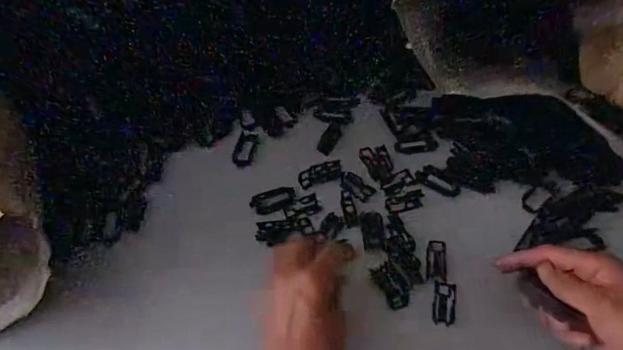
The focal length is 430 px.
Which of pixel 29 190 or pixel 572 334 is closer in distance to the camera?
pixel 572 334

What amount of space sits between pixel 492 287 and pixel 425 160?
164 millimetres

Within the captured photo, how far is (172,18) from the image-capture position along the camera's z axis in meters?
0.508

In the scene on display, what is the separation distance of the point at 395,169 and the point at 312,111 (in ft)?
0.460

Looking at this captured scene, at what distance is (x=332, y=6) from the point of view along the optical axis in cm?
54.5

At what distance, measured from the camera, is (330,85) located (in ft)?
1.864

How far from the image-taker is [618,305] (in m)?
0.331

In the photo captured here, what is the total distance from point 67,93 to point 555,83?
507 mm

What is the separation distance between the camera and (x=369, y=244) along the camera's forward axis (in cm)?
43.6

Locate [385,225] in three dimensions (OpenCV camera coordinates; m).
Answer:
(0.077, 0.052, 0.448)

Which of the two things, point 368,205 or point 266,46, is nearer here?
point 368,205

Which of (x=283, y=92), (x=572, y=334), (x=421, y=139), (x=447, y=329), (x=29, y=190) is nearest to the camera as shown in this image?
(x=572, y=334)

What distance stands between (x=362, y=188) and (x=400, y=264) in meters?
0.099

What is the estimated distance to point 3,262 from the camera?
41.5cm

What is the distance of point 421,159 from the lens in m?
0.500

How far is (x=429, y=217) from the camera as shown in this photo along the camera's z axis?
451 mm

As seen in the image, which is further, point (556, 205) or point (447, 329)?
point (556, 205)

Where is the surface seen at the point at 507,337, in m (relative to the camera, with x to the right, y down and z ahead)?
(0.166, 0.137, 0.366)

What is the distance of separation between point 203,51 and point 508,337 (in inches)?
17.67

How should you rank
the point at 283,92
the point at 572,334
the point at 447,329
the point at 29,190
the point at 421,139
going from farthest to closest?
1. the point at 283,92
2. the point at 421,139
3. the point at 29,190
4. the point at 447,329
5. the point at 572,334

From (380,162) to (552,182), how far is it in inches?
7.26

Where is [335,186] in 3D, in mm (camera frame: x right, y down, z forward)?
(27, 13, 485)

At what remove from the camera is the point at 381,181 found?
0.502 m
